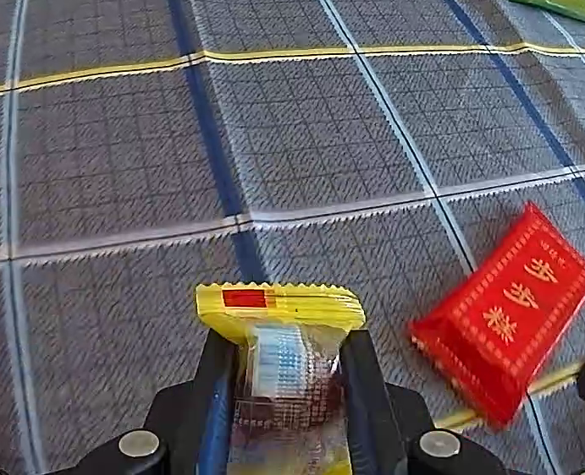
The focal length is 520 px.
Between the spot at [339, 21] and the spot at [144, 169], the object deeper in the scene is the spot at [339, 21].
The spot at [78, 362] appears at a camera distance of 19 cm.
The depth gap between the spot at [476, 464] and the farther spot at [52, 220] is 15 cm.
